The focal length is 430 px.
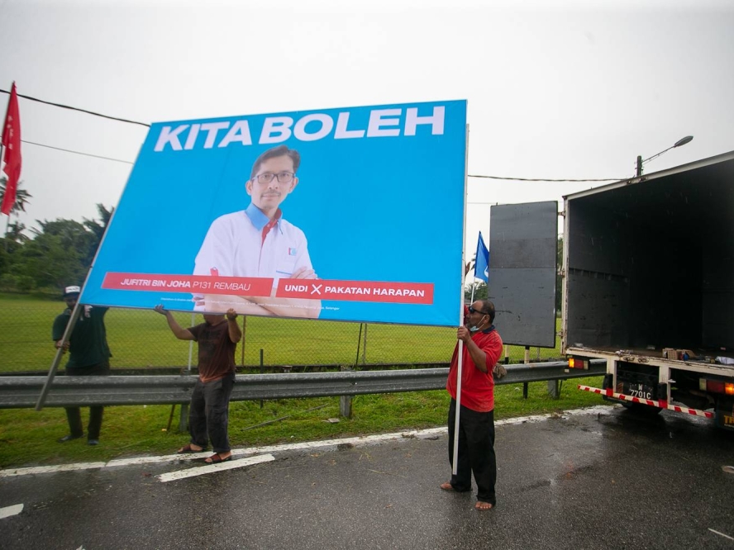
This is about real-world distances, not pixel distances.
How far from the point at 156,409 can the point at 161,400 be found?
5.87 ft

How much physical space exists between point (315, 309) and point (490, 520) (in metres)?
1.91

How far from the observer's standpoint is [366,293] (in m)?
2.85

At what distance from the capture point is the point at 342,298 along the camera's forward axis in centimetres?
287

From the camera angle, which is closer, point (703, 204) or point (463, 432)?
point (463, 432)

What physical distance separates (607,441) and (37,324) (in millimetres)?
13218

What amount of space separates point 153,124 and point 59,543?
3221mm

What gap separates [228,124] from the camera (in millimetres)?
3631

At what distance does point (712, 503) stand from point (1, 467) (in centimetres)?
578

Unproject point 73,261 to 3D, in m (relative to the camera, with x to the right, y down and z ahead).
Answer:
(-12.46, -0.58, 18.45)

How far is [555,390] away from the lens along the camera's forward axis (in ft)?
23.6

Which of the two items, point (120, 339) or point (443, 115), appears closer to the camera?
point (443, 115)

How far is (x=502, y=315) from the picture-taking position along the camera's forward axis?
284 inches

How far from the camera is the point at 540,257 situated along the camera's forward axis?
6.87 m

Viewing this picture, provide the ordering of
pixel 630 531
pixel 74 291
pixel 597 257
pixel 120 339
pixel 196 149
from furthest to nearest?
pixel 120 339 > pixel 597 257 > pixel 74 291 > pixel 196 149 > pixel 630 531

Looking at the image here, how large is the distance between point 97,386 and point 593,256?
22.3 ft

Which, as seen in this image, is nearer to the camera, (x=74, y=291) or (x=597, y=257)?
(x=74, y=291)

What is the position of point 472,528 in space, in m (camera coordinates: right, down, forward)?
(0.71, 1.70, 2.88)

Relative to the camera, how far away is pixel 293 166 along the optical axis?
333 cm

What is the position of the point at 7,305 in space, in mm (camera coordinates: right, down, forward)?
(-7397, 639, 8949)

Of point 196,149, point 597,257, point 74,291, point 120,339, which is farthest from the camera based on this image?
point 120,339

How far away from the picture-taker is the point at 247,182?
3345 mm

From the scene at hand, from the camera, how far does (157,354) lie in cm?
978
